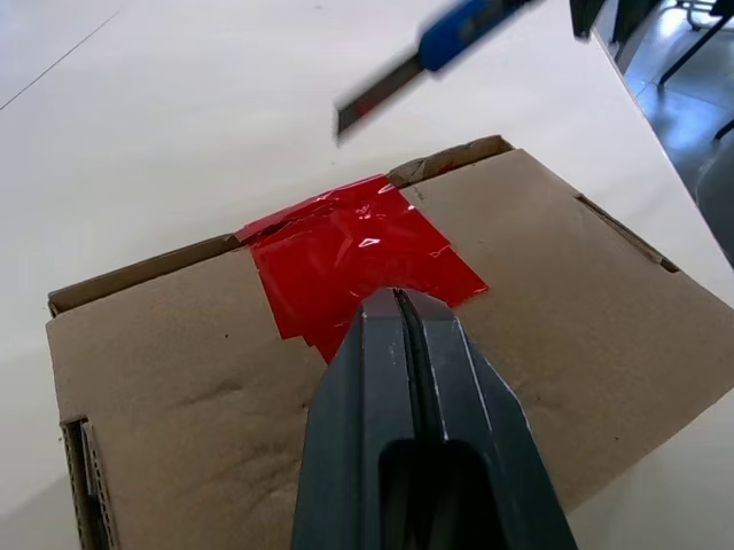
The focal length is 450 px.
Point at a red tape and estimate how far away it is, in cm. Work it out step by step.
Pixel: (357, 261)
Opposite edges: (270, 302), (435, 228)
Apparent span = √((435 - 270)² + (302 - 228)²) = 181 px
Physical span ≈ 5.1 cm
Distance = focal length × physical span / apparent span = 450 × 5.1 / 181 = 12.7 cm
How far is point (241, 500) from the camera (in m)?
0.082
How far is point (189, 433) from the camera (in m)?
0.090
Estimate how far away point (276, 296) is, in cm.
11.4
